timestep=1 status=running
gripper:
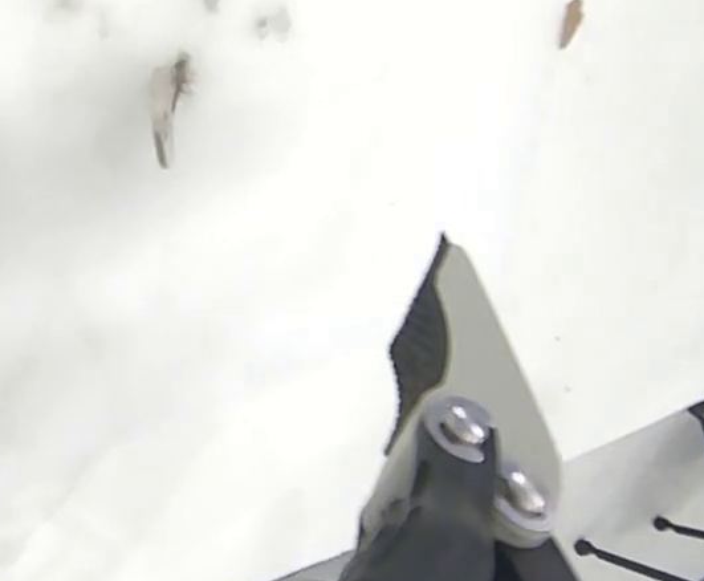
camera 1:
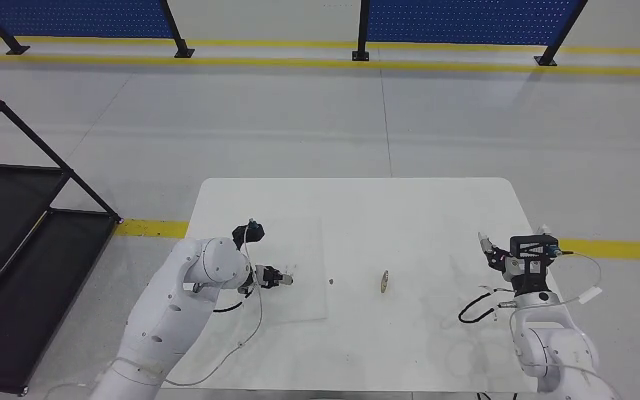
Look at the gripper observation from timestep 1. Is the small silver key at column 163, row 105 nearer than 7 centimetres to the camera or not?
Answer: No
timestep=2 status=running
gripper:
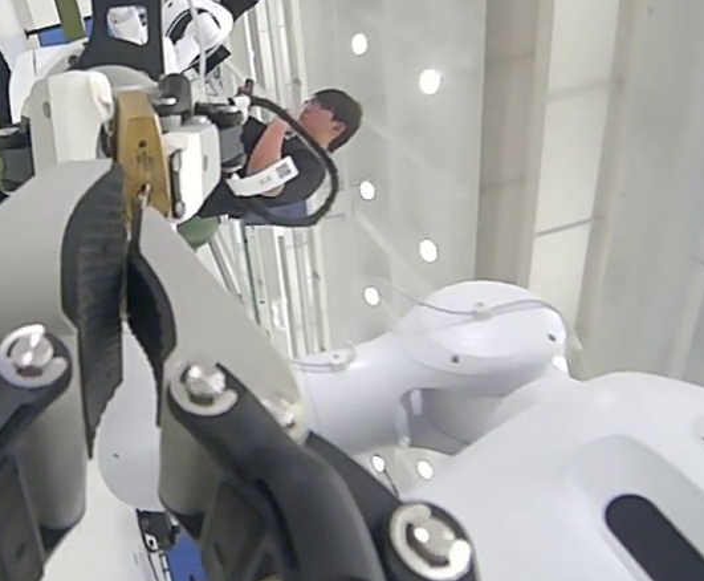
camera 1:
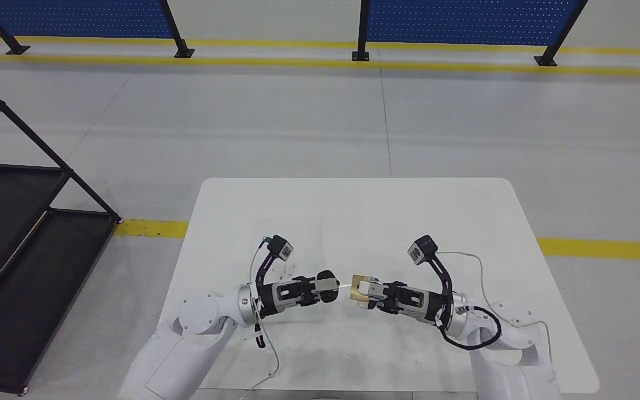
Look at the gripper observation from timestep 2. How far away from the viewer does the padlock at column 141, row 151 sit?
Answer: 15.9 centimetres
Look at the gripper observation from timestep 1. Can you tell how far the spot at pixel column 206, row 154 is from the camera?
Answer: 15.4 centimetres
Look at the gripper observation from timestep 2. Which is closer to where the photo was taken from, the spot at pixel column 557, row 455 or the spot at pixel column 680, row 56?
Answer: The spot at pixel column 557, row 455
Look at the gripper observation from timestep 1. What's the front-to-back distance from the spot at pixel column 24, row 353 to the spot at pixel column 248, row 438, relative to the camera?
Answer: 7.7 centimetres
